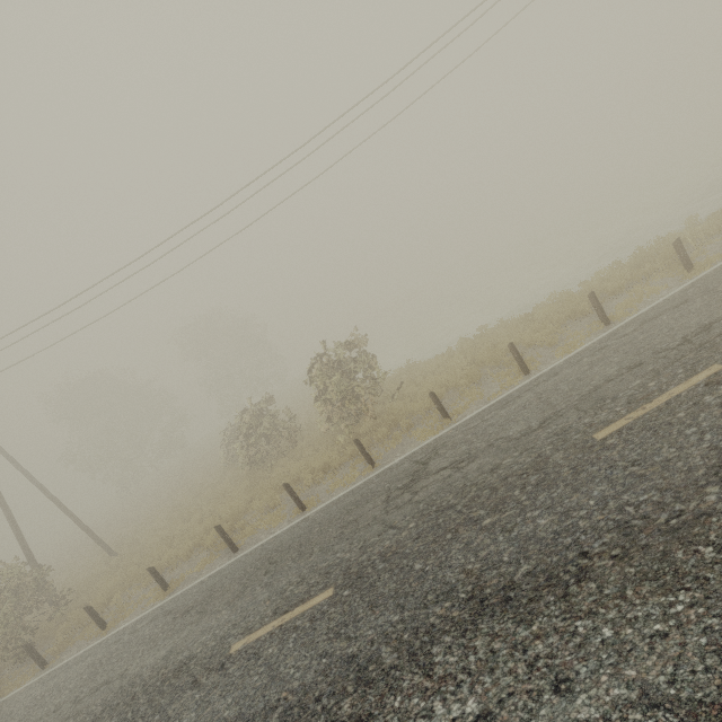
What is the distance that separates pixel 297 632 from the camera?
5.97 metres

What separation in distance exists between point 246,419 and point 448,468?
11.9 metres

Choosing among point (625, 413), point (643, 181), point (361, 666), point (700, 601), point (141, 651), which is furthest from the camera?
point (643, 181)

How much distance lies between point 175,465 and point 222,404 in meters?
8.52

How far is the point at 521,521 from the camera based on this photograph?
17.4ft

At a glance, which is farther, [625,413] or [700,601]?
[625,413]

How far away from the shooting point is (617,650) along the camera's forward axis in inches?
133

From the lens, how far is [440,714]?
3.75 metres

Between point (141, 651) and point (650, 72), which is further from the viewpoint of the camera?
point (650, 72)

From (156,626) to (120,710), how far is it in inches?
95.6

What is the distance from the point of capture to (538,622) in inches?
156

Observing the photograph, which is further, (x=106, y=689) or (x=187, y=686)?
(x=106, y=689)

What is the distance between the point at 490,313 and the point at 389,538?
17573mm

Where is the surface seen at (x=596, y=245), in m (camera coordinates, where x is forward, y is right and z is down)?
(21.06, 13.72, -6.75)

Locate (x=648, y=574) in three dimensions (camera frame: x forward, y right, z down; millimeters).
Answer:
(3764, 2993, 2229)

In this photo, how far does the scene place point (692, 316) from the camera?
7.49 meters

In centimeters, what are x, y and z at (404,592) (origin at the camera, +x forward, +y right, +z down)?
(539, 65, 346)

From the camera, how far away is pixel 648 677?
3.10 meters

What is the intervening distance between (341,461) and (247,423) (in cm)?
726

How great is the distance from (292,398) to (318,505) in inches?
950

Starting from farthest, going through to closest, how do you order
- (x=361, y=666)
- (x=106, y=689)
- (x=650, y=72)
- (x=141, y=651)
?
(x=650, y=72) → (x=141, y=651) → (x=106, y=689) → (x=361, y=666)
